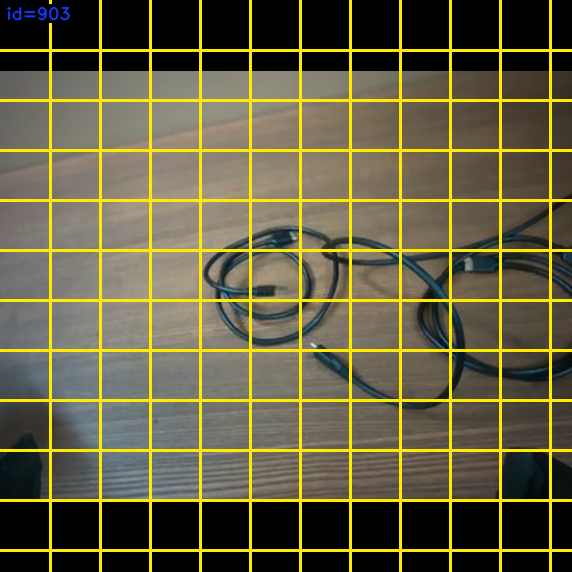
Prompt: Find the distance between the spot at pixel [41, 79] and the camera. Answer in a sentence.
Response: The camera sees the spot at pixel [41, 79] at a depth of 66.9 cm.

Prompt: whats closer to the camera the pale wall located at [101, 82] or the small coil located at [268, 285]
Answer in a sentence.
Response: Between the pale wall located at [101, 82] and the small coil located at [268, 285], the lens is nearest to the small coil.

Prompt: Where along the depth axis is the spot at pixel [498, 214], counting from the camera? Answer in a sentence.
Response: Along the camera's viewing axis, the spot at pixel [498, 214] is 50.0 cm out.

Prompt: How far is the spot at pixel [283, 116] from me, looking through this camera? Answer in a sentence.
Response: From the viewpoint of this photo, the spot at pixel [283, 116] is 70.0 cm away.

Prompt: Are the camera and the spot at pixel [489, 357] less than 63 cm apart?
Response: Yes

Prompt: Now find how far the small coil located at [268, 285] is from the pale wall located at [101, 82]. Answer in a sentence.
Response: Between the pale wall located at [101, 82] and the small coil located at [268, 285], the distance is 40.9 cm.

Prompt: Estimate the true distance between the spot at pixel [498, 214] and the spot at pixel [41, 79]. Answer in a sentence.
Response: Between the spot at pixel [498, 214] and the spot at pixel [41, 79], the distance is 62.0 cm.

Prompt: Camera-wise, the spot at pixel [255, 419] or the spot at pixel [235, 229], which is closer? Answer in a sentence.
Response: For the spot at pixel [255, 419] versus the spot at pixel [235, 229], closer to the camera is the spot at pixel [255, 419].

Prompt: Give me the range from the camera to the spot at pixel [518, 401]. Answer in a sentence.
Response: The photo places the spot at pixel [518, 401] at a depth of 37.7 cm.

